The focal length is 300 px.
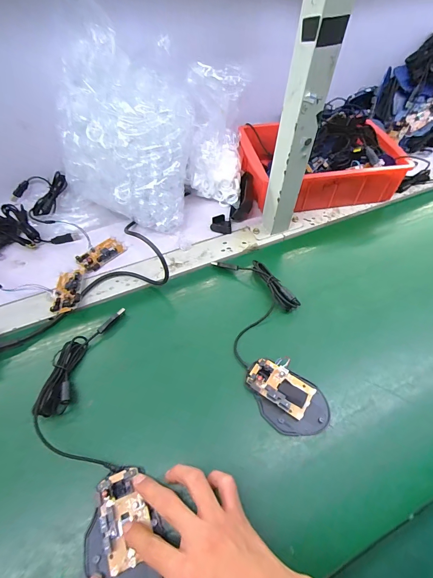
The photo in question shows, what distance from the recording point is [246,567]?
0.25 meters

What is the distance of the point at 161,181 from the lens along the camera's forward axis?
0.49m

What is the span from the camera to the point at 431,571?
0.941 feet

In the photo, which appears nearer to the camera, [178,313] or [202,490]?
[202,490]

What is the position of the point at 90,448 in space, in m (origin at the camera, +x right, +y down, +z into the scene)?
(-0.146, 0.185, 0.349)

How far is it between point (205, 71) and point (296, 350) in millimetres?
447

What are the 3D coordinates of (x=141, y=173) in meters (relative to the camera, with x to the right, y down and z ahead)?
(-0.118, -0.182, 0.474)

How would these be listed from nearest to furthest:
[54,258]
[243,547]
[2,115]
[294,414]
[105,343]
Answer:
[243,547] → [294,414] → [105,343] → [54,258] → [2,115]

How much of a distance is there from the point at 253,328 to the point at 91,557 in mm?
307

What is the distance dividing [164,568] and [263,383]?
0.667 ft

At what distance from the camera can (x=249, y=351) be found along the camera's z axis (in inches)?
16.60

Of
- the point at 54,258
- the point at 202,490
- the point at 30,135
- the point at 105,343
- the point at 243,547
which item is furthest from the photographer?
the point at 30,135

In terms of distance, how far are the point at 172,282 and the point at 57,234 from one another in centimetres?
23.9

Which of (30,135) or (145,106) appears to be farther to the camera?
(30,135)

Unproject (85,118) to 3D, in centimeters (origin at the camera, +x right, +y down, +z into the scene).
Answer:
(-19.0, -24.7, 43.9)

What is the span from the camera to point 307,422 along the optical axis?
36.7 cm

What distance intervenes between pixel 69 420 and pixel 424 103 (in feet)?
3.08

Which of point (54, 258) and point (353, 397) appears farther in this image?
point (54, 258)

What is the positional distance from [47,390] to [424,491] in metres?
0.45

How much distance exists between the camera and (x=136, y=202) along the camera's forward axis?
1.669 ft

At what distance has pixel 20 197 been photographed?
0.59 meters

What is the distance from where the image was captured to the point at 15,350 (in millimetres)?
439

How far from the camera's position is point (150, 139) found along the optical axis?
45.1 centimetres
